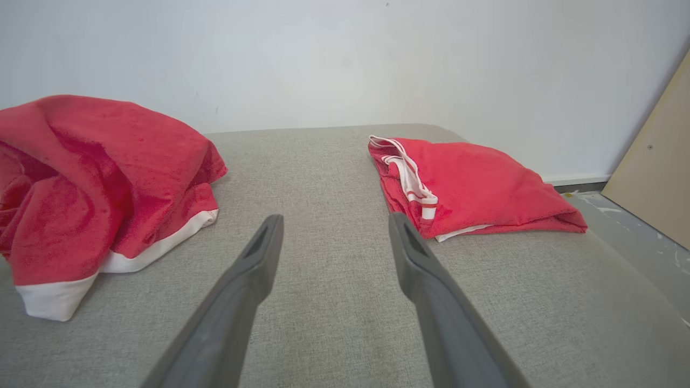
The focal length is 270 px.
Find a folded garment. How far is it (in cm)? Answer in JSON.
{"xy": [475, 182], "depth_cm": 27.3}
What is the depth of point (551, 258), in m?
0.240
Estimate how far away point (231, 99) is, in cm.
58.6
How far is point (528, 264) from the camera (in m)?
0.233
